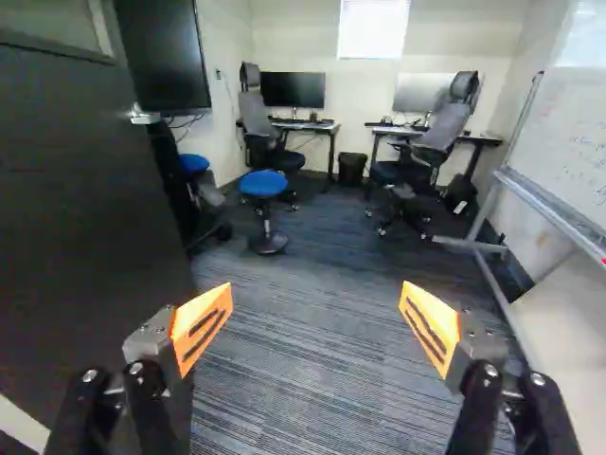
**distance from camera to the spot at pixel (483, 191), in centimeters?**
235.6 centimeters.

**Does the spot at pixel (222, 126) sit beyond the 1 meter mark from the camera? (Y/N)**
Y.

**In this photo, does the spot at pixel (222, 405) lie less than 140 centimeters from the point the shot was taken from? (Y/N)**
Y.

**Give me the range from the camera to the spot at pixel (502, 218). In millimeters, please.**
1929 millimeters.

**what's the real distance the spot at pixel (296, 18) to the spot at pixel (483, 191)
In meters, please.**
2.813 meters.

